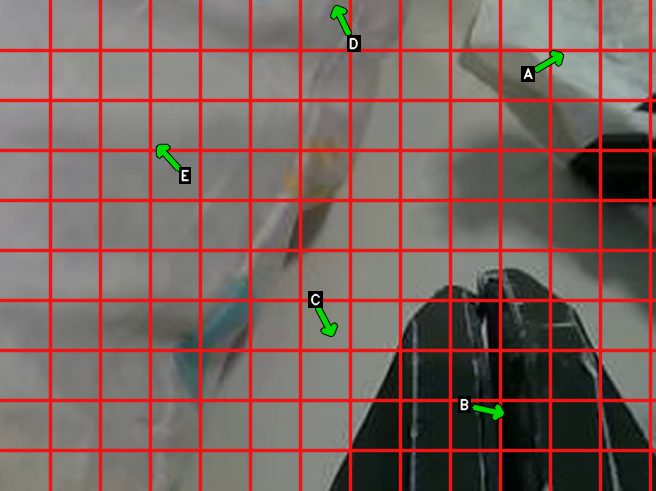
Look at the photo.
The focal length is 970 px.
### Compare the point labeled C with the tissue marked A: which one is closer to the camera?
the point labeled C

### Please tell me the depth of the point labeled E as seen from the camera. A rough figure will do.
234 millimetres

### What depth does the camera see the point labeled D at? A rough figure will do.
316 millimetres

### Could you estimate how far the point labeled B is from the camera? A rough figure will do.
82 millimetres

